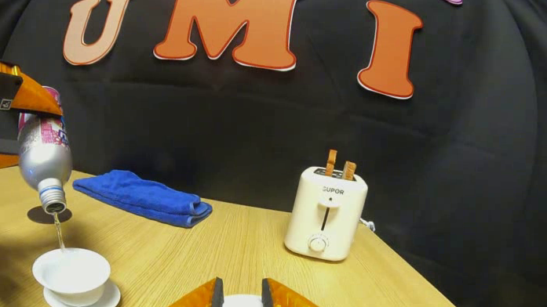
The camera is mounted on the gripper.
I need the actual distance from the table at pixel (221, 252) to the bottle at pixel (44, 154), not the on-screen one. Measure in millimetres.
They're about 330 mm apart.
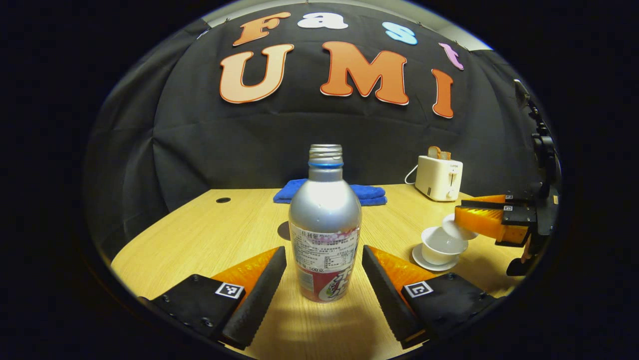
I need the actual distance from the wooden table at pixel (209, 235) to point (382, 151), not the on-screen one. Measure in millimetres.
They're about 609 mm apart.
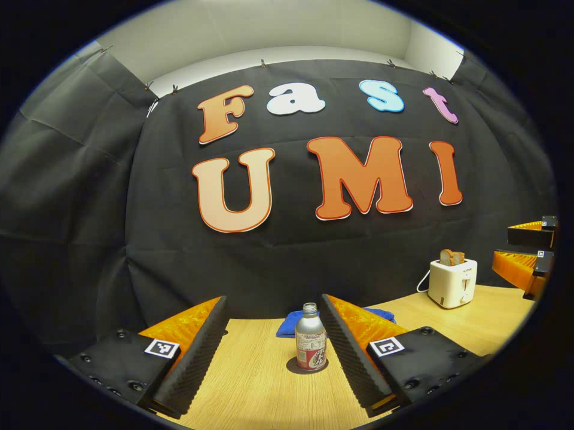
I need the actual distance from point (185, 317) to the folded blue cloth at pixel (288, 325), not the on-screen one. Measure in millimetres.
They're about 489 mm apart.
